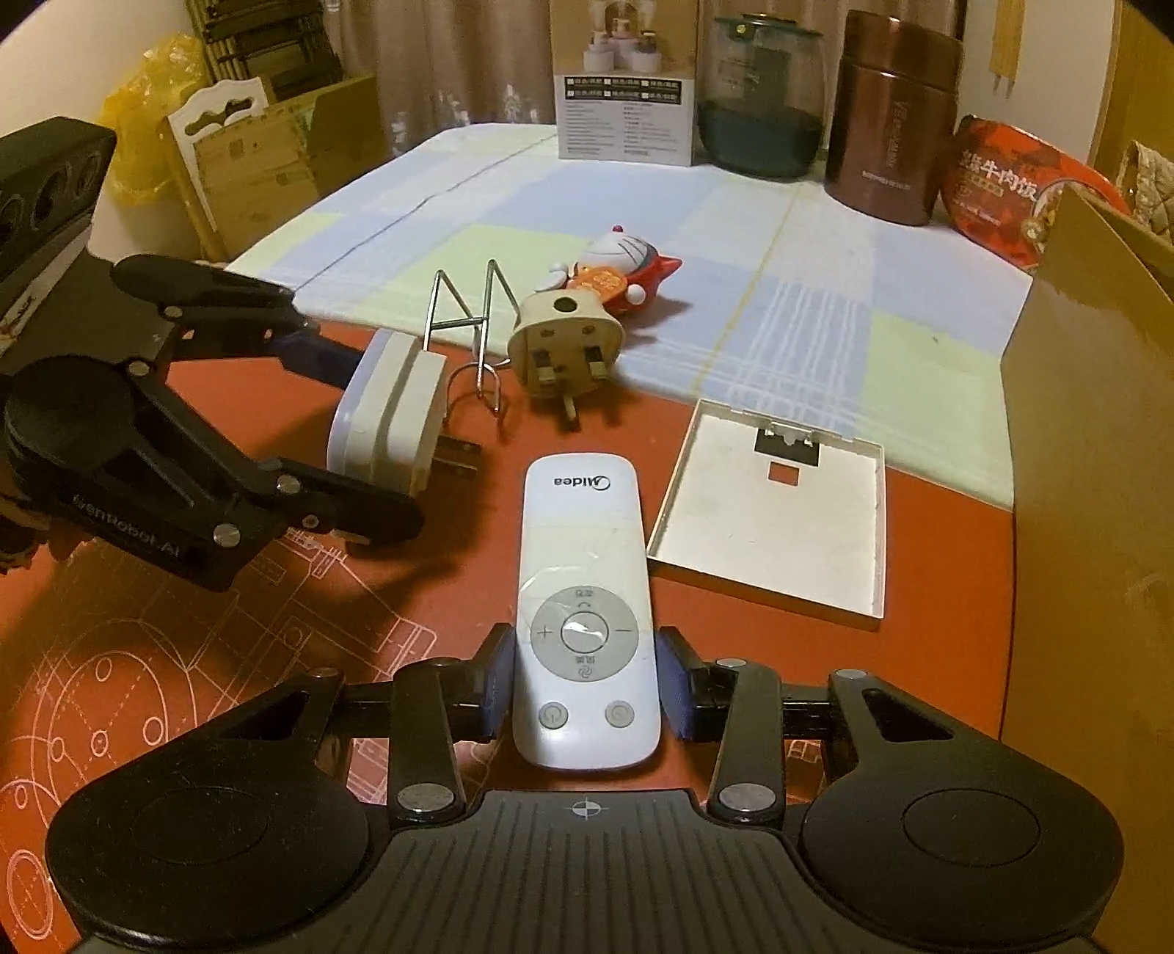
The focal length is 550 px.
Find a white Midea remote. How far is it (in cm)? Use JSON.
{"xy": [585, 671], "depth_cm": 13.8}
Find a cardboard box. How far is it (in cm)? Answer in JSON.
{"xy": [625, 57], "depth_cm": 36.6}
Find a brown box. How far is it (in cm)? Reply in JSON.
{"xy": [266, 166], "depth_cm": 84.4}
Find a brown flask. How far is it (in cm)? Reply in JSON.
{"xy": [894, 117], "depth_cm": 31.3}
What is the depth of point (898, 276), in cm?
31.7
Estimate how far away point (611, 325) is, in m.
0.214
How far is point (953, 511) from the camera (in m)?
0.196
